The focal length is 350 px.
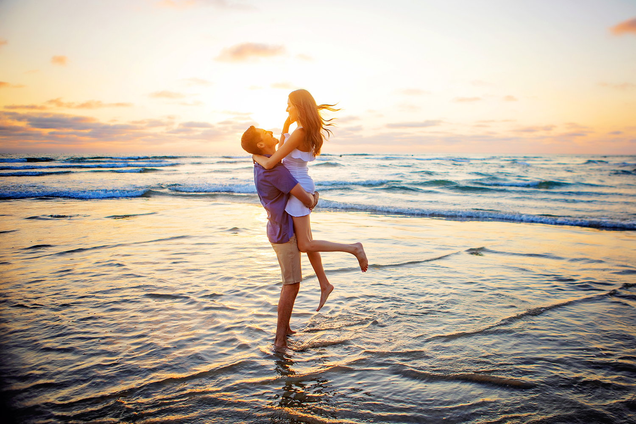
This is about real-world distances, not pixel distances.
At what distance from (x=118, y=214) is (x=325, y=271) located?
282 inches

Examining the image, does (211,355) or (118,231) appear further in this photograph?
(118,231)

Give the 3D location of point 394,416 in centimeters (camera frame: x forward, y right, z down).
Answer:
(229, 50, 133)

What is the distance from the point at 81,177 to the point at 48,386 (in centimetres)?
2371

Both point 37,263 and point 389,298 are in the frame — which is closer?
point 389,298

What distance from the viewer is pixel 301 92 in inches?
120

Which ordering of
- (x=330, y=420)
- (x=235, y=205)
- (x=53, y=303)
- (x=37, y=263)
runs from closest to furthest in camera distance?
(x=330, y=420)
(x=53, y=303)
(x=37, y=263)
(x=235, y=205)

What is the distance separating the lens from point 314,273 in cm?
536

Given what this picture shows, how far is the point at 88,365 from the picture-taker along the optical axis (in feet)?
9.07

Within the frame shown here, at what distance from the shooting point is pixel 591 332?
3.43m

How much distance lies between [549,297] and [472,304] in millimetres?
1073

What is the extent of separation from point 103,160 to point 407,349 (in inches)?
1975

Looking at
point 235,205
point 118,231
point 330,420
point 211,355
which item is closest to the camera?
point 330,420

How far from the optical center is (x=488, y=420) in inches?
88.2

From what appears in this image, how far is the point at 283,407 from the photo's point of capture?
2.36 meters

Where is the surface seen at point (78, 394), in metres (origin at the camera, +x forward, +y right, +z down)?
(2.42, -1.65, 1.25)

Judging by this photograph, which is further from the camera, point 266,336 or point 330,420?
point 266,336

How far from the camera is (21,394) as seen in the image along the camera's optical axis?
2.40 m

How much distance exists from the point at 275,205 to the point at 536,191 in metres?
19.7

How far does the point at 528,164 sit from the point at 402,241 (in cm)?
4130

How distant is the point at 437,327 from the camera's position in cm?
348

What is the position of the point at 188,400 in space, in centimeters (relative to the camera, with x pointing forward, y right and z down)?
(242, -89, 129)

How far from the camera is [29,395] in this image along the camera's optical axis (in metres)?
2.39
